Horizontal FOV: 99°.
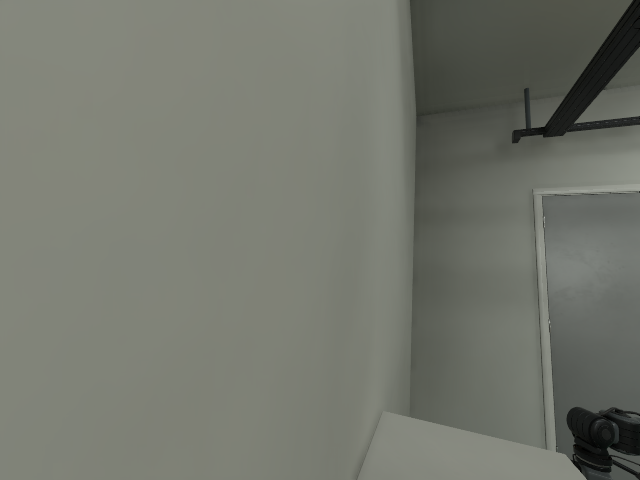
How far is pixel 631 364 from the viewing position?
172.5 cm

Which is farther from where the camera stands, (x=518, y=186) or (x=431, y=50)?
(x=518, y=186)

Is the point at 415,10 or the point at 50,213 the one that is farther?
the point at 415,10

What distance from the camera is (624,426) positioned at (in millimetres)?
667

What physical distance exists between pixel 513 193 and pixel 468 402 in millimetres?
1604

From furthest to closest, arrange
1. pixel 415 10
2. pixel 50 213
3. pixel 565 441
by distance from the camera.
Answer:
pixel 565 441 → pixel 415 10 → pixel 50 213

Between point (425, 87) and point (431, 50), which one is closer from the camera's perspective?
point (431, 50)

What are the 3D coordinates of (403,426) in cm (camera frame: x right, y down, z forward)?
(19.9, 44.6, 65.5)

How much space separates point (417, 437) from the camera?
610mm

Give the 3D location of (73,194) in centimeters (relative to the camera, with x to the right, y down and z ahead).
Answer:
(-8.2, -1.5, 9.1)

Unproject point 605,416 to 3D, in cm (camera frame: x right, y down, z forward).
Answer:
(72.6, 44.9, 69.7)

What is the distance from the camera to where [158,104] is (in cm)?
11.9

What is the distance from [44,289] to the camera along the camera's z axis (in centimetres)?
8.4

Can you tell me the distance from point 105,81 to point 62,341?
9.1 cm

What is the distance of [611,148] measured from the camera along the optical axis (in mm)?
1962

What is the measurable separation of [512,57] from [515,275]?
1504 millimetres

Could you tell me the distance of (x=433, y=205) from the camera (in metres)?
2.326

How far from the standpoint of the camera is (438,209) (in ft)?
7.566

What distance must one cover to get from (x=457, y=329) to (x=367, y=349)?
187.4 centimetres

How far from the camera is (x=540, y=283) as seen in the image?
1.954 m

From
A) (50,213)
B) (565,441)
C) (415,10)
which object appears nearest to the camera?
(50,213)

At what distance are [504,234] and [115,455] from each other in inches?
98.26

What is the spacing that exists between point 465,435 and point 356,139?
70.3 centimetres
